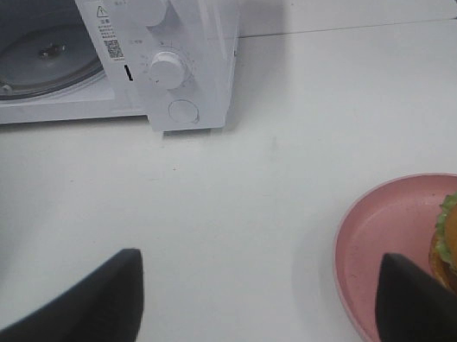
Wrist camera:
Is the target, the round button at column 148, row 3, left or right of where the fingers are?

Should be left.

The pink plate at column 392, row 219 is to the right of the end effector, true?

Yes.

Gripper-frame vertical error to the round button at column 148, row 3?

Estimate: 7.2 centimeters up.

